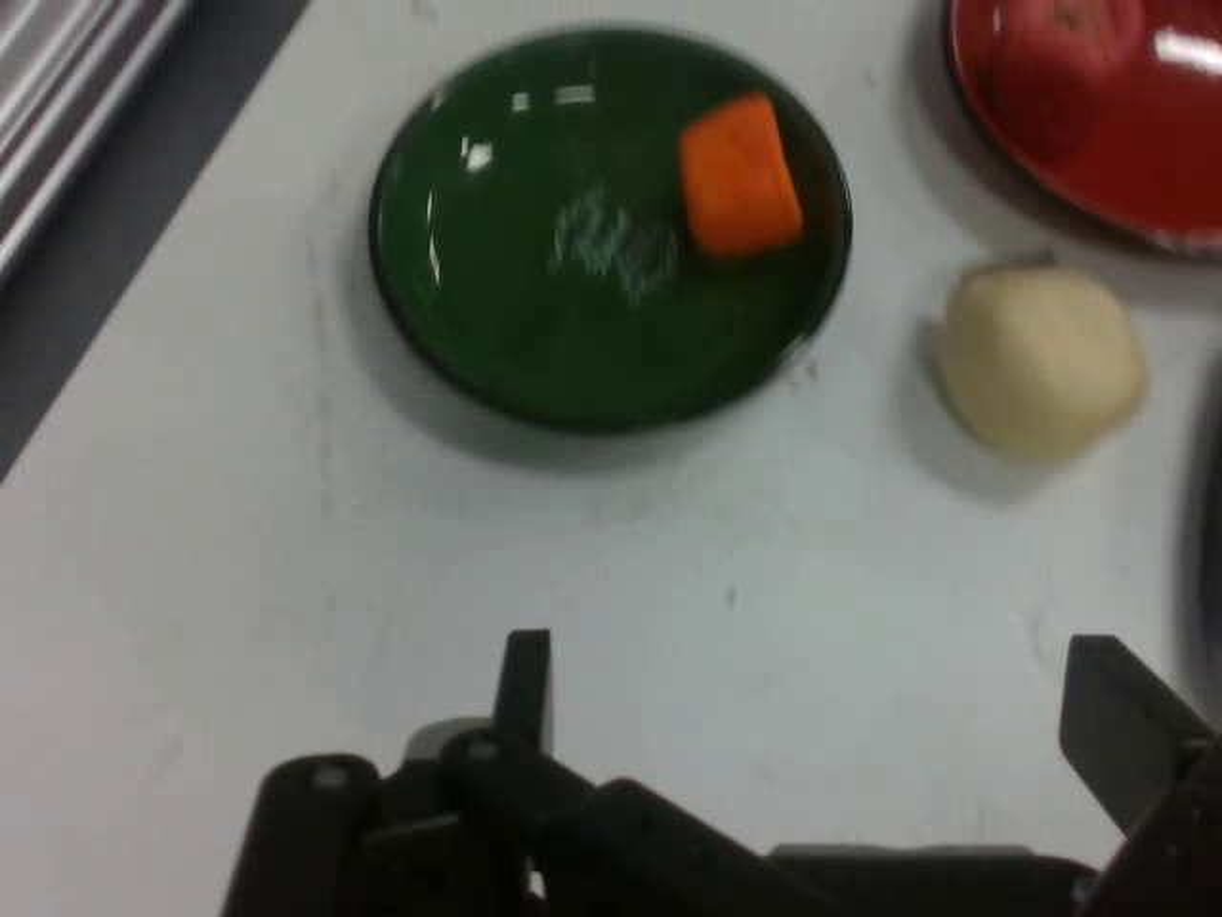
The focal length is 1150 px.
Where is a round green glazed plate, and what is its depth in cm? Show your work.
Pixel: (541, 268)
Edge pixels: (371, 230), (850, 230)
Apparent size = 850 - 371 = 479 px
Actual size ≈ 21.6 cm
Depth = focal length * actual size / apparent size = 1150 * 21.6 / 479 = 51.9 cm
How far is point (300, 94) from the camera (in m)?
0.596
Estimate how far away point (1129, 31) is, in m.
0.568
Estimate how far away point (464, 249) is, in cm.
54.9
